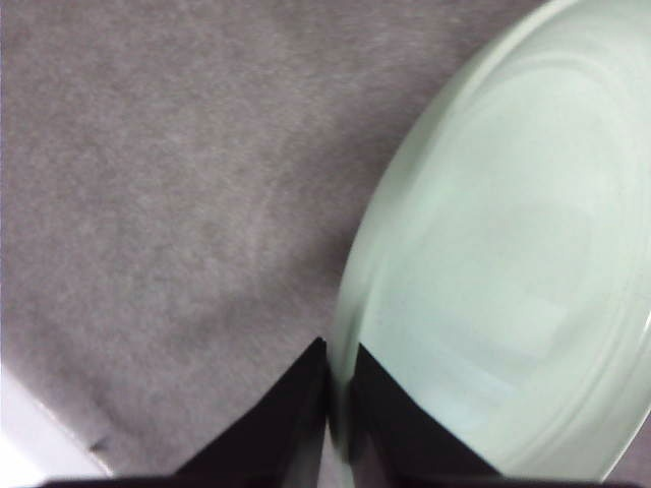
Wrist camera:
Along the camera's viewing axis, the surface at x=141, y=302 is 19.8 cm out.
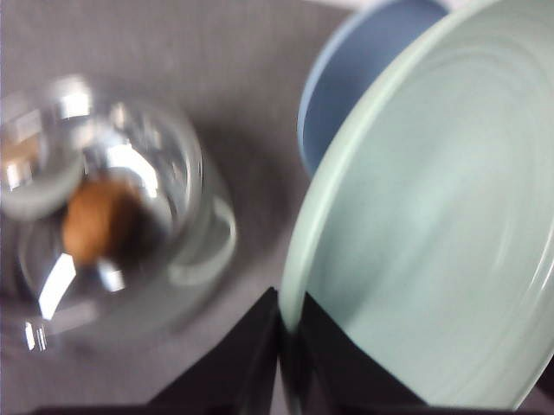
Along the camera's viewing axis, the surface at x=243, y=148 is 48.4 cm out.
